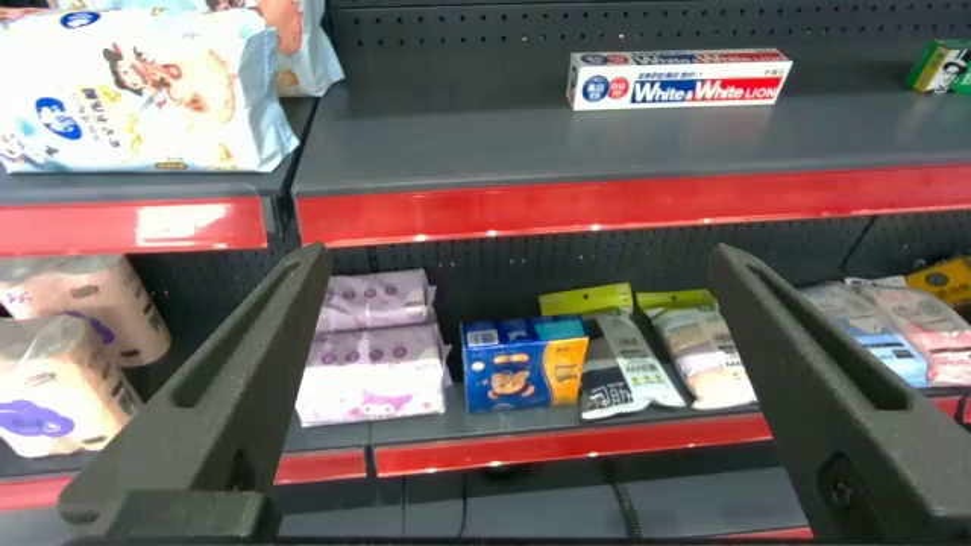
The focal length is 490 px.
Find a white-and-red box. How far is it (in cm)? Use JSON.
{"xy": [681, 79], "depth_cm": 48.7}
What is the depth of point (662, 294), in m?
0.903
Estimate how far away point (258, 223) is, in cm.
40.8
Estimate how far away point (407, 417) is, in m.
0.736
